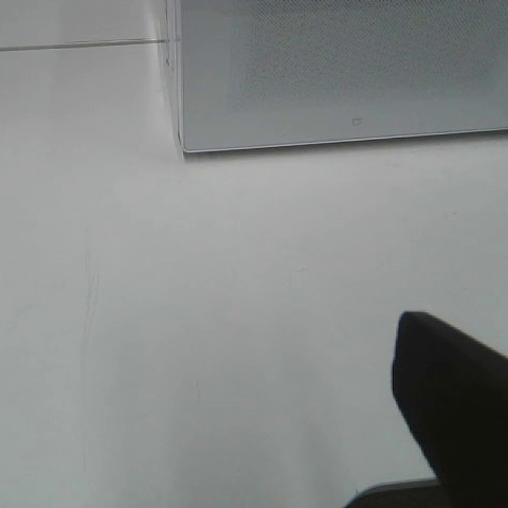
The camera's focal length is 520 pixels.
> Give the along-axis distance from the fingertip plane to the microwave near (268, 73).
~381 millimetres
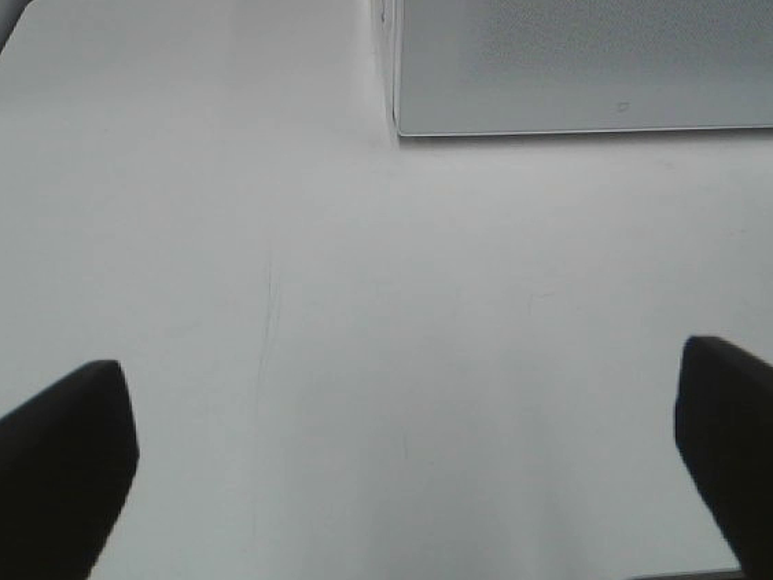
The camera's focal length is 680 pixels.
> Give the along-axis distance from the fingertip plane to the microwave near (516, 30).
~377 millimetres
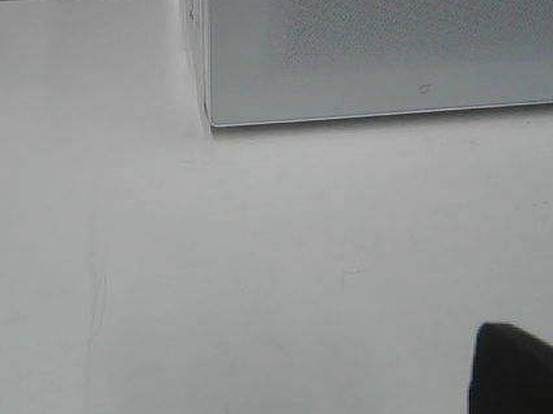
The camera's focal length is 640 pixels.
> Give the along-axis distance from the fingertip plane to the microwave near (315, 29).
~380 millimetres
